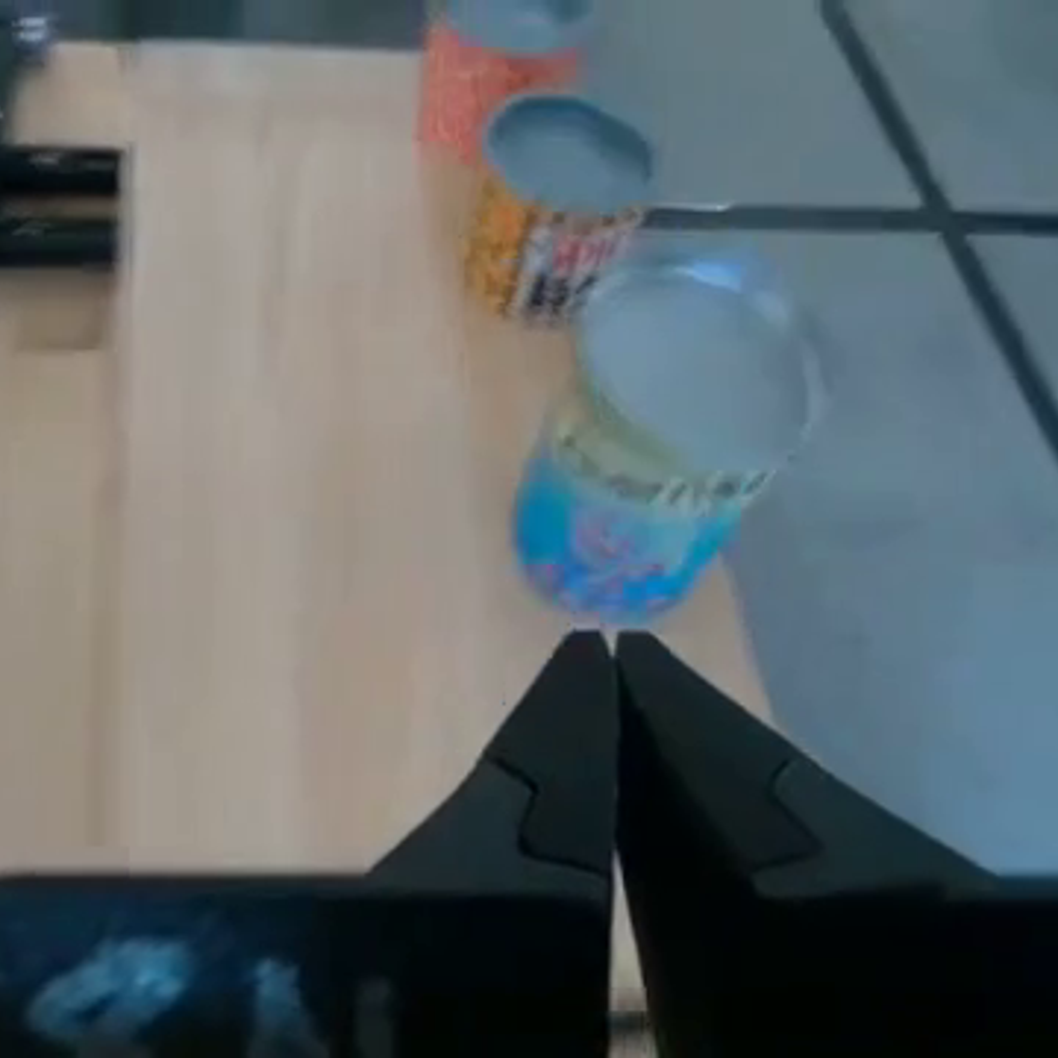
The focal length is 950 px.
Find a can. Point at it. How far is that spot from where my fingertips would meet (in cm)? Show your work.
Where the fingertips would meet: at (597, 683), depth: about 10.9 cm
Can: at (568, 189), depth: about 32.1 cm
Forward = object depth - fingertip depth = 32.1 - 10.9 = 21.2 cm
Right of the fingertips: about 1.1 cm
Down from the fingertips: about -13.2 cm
Distance = sqrt(forward^2 + right^2 + down^2) = sqrt(21.2^2 + 1.1^2 + (-13.2)^2) = 25.0 cm
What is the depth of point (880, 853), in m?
0.06
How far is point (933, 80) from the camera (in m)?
2.34
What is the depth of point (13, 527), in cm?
44.0
